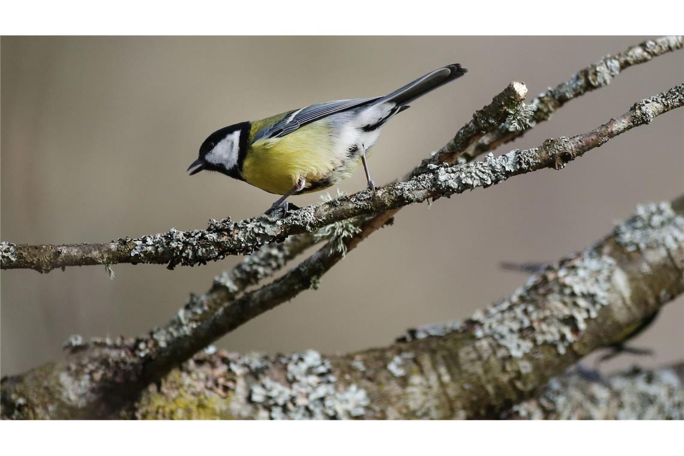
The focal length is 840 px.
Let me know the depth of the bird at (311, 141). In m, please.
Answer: around 0.386 metres
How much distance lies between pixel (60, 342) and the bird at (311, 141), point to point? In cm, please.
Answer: around 15.7 centimetres
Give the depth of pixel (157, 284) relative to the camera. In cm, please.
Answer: around 41.6 centimetres
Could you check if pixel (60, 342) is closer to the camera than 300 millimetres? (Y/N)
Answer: N
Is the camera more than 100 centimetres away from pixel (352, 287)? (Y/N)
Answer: N
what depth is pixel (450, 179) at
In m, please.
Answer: around 0.343 metres
